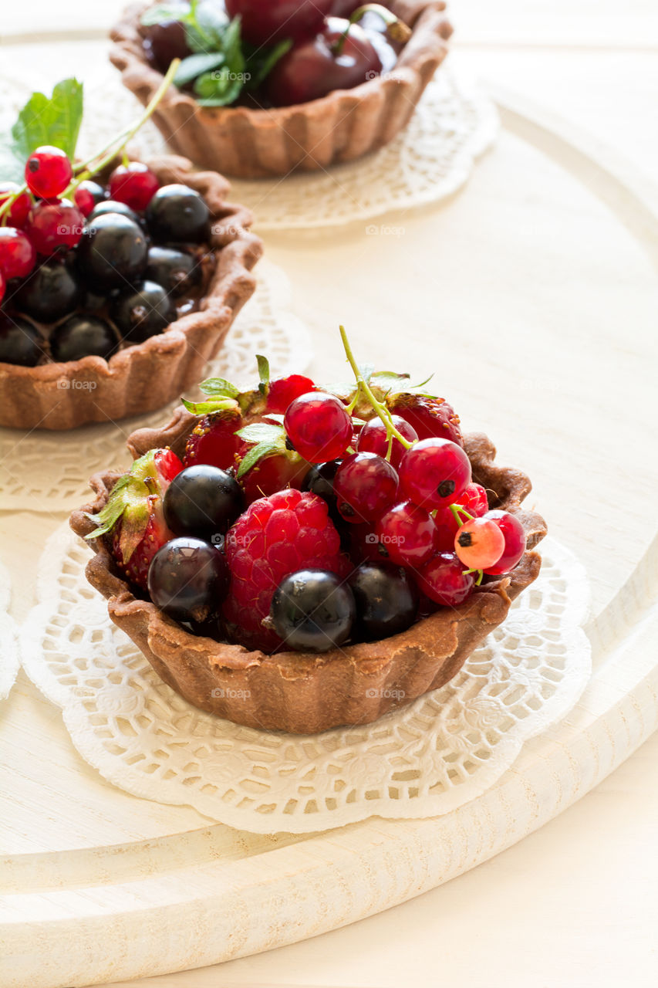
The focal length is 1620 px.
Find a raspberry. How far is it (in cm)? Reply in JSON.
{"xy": [275, 559], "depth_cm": 29.3}
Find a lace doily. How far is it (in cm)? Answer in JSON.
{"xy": [306, 766], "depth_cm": 29.9}
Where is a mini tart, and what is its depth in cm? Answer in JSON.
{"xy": [315, 674], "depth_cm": 28.5}
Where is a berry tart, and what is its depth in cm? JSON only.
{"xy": [308, 549], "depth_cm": 29.2}
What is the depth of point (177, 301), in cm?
38.0
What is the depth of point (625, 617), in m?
0.331
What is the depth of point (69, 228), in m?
0.359
